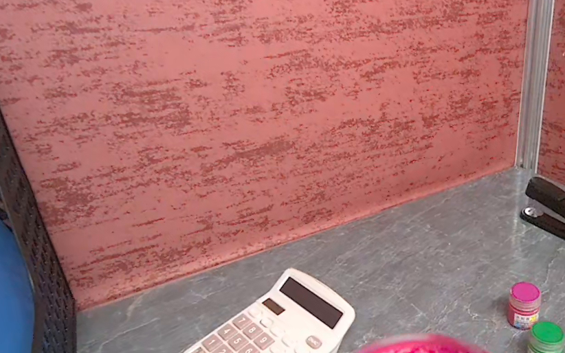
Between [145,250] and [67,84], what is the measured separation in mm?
201

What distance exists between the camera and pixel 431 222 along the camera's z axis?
26.68 inches

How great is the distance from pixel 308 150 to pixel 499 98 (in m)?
0.388

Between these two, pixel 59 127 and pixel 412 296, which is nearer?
pixel 412 296

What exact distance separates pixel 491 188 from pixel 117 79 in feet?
1.873

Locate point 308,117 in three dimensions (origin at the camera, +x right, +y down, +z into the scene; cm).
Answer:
(4.2, -7.6, 68.5)

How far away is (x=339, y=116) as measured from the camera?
70.1 cm

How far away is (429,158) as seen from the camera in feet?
2.557

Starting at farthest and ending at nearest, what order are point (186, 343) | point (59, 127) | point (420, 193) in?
point (420, 193)
point (59, 127)
point (186, 343)

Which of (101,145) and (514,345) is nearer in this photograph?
(514,345)

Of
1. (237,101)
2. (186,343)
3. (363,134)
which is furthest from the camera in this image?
(363,134)

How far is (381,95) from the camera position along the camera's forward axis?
0.714 meters

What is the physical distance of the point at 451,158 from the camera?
800 millimetres

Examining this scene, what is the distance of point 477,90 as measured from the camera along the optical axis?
30.80 inches

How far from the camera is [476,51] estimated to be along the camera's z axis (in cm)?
75.7

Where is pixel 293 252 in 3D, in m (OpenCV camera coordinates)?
(0.020, 0.100, 0.661)

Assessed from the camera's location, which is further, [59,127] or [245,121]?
[245,121]

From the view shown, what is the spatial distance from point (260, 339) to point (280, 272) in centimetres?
15.2

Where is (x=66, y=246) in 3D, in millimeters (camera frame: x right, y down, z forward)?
(-237, 81, 629)

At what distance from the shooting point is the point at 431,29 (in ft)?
2.351

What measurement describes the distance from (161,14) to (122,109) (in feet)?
0.361

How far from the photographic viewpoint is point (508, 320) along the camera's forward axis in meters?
0.458

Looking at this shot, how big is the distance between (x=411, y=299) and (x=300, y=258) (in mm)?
174
